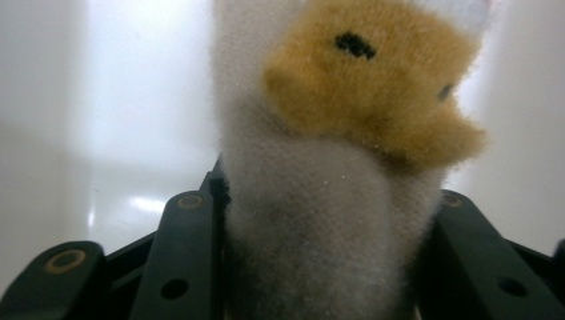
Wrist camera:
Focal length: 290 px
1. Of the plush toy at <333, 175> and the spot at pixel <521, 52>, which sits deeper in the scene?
the spot at pixel <521, 52>
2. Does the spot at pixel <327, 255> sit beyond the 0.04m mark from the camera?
yep
